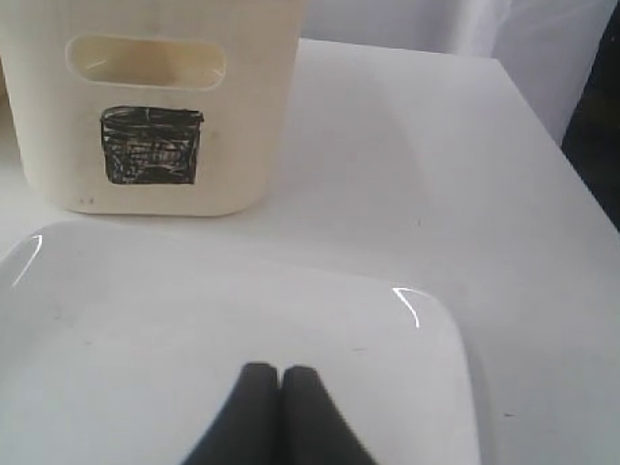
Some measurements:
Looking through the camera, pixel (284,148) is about 0.540 m away.
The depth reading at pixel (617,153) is 1.221 m.
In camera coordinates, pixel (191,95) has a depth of 0.379 m.
